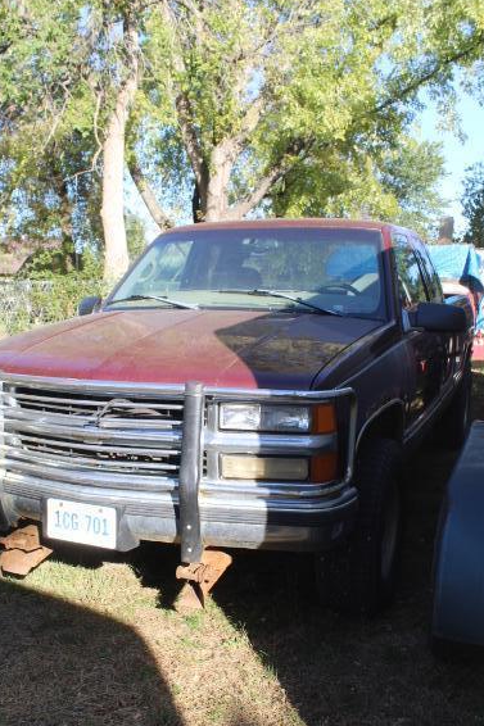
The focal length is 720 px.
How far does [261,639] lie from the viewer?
10.8 ft

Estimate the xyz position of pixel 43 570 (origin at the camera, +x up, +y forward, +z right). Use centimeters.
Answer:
(-115, 395, -111)

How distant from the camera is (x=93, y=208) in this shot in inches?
933

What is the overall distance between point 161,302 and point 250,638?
1952 millimetres

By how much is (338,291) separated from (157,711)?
2372mm

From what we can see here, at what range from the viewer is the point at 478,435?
3.63 meters

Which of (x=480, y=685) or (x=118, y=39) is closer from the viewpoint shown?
(x=480, y=685)

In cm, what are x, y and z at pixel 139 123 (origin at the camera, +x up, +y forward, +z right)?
(527, 1603, -227)

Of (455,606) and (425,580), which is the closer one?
(455,606)

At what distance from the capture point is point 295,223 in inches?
180

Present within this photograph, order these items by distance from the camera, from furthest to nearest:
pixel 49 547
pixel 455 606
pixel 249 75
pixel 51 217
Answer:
1. pixel 51 217
2. pixel 249 75
3. pixel 49 547
4. pixel 455 606

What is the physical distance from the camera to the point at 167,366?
3.00 meters

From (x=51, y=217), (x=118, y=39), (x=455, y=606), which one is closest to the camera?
(x=455, y=606)

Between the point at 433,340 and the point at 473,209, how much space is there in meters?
33.4

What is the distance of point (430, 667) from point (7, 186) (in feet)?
66.1

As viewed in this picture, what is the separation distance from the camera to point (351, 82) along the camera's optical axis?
49.7 feet

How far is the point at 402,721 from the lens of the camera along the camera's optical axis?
8.95 feet

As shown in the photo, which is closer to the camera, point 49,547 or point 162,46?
point 49,547

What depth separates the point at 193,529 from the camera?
2.88 m

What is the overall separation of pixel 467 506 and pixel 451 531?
0.42ft

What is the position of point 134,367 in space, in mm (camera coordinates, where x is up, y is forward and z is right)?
(-19, 3030, -455)

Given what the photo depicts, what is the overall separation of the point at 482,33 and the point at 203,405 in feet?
53.8

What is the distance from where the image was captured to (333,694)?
9.49 ft
